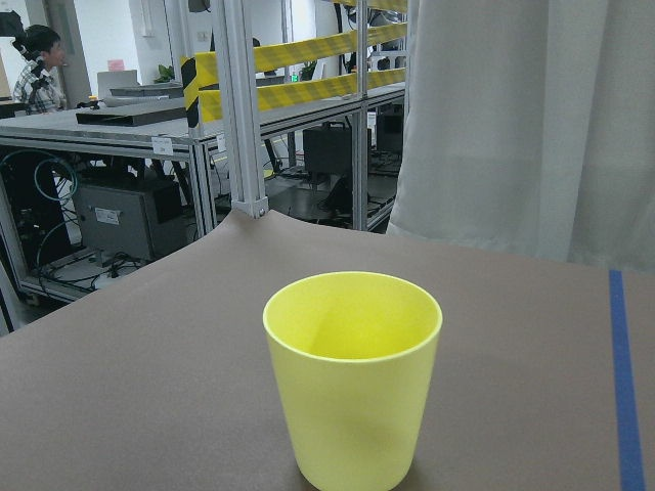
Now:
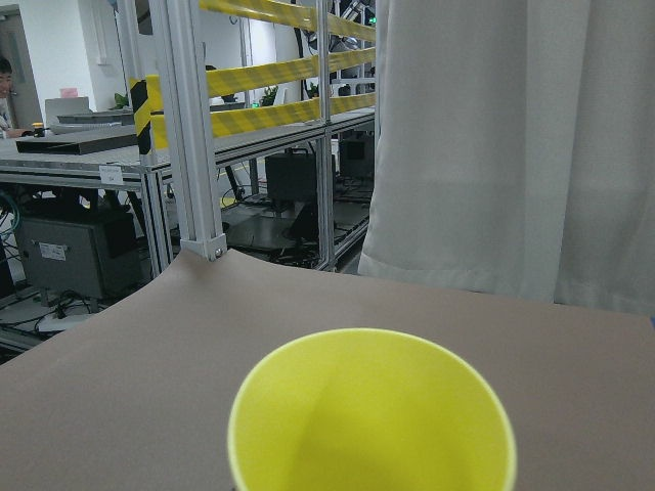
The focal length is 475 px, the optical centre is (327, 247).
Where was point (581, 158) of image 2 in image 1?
[598, 136]
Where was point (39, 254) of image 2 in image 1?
[94, 218]
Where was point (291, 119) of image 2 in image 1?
[328, 93]
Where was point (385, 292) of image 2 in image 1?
[395, 245]
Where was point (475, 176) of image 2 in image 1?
[497, 152]
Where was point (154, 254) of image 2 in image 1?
[199, 219]
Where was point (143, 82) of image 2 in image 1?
[193, 59]
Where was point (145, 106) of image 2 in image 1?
[194, 83]
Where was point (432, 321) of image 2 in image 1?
[430, 267]
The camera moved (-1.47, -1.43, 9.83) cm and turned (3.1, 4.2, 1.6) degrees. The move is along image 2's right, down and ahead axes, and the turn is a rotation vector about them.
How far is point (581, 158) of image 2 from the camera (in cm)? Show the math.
Same point in image 1: (598, 136)
Lens distortion: small
Corrected for the turn = (598, 136) rotated by (-3.1, -4.2, -1.6) degrees = (548, 160)
Parallax in x = 548 − 581 = -33 px
Pixels from centre = 548 − 327 = 221 px
Depth = (focal length × move right − pixels from centre × move ahead) / parallax = (475 × (-1.47) − 221 × 9.83) / (-33) = (-698.25 − 2172.43) / (-33) = -2870.68 / (-33) = 87.0 cm
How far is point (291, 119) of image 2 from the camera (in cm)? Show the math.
Same point in image 1: (328, 93)
Lens distortion: small
Corrected for the turn = (328, 93) rotated by (-3.1, -4.2, -1.6) degrees = (289, 121)
Parallax in x = 289 − 291 = -2 px, too small to triangulate
Estimated depth ≈ 200.1 cm
